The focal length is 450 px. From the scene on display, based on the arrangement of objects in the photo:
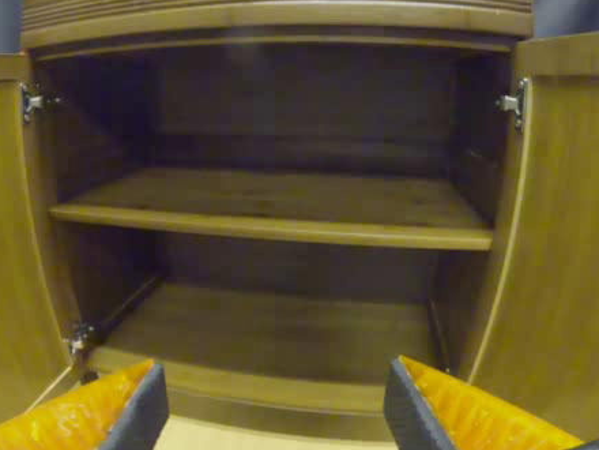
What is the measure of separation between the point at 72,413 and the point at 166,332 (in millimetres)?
694

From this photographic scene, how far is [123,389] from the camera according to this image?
12.2 centimetres

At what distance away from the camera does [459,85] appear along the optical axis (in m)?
0.675

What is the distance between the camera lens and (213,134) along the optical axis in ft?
2.642

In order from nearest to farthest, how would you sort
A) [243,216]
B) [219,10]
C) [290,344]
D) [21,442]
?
[21,442]
[219,10]
[243,216]
[290,344]

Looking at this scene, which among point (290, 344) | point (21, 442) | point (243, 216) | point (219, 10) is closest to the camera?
point (21, 442)

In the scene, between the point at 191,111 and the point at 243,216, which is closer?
the point at 243,216

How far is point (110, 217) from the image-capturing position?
479 millimetres

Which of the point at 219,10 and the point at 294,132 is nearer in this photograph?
the point at 219,10

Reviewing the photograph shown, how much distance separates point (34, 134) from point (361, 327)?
2.161ft

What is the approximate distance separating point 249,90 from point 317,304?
504 mm

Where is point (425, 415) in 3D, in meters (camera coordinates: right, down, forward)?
(0.036, 0.062, 0.110)

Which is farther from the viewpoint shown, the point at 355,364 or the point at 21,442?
the point at 355,364

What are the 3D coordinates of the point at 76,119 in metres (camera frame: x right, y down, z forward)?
(-0.316, -0.167, 0.542)

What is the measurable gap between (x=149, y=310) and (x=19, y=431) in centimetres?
78.5

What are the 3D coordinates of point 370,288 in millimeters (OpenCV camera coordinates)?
(151, 152, 899)

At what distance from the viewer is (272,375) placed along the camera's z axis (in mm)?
649

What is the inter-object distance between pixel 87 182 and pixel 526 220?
579mm

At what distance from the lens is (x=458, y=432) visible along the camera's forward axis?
3.92 inches

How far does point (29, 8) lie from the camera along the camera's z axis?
0.382 metres

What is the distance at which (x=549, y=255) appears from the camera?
325mm

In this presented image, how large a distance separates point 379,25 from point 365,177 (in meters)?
0.386

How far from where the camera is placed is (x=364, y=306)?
34.75 inches
